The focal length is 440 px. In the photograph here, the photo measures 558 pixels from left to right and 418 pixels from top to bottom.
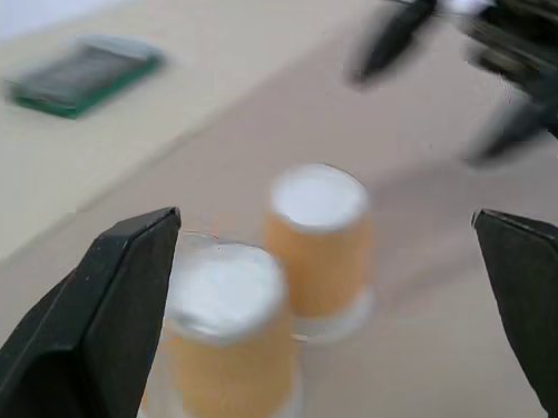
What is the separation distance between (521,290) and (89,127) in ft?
1.485

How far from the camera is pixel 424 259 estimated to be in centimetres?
30.2

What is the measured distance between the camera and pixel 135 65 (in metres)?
0.513

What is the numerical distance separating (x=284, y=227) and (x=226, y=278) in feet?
0.148

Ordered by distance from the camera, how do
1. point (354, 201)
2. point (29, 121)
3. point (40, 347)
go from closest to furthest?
1. point (40, 347)
2. point (354, 201)
3. point (29, 121)

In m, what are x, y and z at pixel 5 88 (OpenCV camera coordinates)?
(-0.329, -0.145, 0.526)

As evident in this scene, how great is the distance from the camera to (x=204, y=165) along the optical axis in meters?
0.398

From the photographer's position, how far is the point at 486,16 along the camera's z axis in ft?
0.674

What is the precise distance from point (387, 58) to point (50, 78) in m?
0.419

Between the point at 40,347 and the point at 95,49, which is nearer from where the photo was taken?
the point at 40,347

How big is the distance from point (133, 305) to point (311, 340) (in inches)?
7.69

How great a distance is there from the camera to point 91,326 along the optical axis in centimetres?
6.2

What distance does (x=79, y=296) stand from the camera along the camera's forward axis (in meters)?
0.065

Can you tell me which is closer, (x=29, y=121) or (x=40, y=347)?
(x=40, y=347)

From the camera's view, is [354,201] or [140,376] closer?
[140,376]

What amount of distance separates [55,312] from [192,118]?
1.384 feet

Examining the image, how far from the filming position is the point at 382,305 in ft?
0.901

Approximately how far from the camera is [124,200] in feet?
1.183

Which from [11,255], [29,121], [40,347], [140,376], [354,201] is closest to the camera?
[40,347]

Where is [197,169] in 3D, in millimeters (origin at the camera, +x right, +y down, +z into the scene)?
(-72, -35, 393)

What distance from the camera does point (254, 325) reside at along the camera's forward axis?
6.89 inches

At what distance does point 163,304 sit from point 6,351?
0.035 metres

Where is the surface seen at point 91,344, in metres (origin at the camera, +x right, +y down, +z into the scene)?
(-0.026, 0.019, 0.061)
